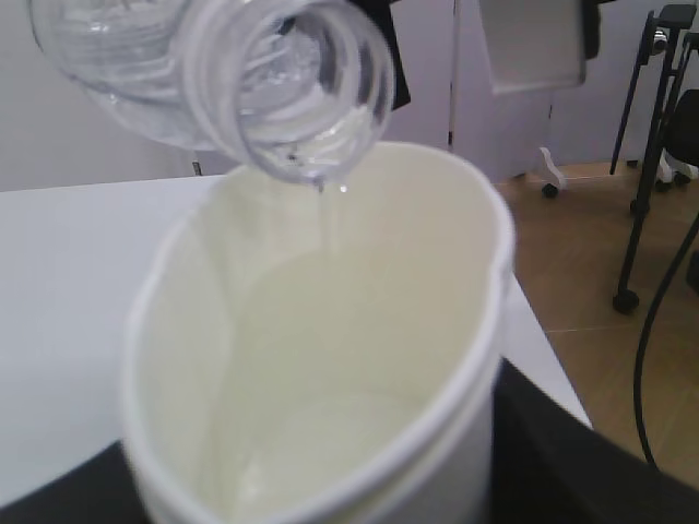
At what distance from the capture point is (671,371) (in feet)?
3.858

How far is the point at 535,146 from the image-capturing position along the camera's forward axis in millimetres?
1823

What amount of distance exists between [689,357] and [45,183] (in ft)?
4.378

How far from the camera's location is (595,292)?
1.410 metres

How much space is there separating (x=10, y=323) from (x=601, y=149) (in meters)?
1.920

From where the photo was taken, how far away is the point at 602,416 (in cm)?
109.0

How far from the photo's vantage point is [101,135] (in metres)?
1.018

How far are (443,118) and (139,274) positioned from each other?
4.654 ft

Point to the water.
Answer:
(317, 426)

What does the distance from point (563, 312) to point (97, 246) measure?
3.895 feet

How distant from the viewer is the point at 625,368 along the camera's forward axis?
3.908 feet

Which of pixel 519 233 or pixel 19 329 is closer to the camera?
pixel 19 329

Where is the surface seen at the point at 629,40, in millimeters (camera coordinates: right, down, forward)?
(864, -627, 1672)

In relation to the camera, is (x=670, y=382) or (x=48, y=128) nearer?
(x=48, y=128)

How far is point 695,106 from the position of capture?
118.5 centimetres

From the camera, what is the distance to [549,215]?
68.32 inches

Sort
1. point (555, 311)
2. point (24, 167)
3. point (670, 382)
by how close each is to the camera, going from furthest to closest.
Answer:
point (555, 311), point (670, 382), point (24, 167)

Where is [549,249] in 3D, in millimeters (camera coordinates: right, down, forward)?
(586, 15, 1577)
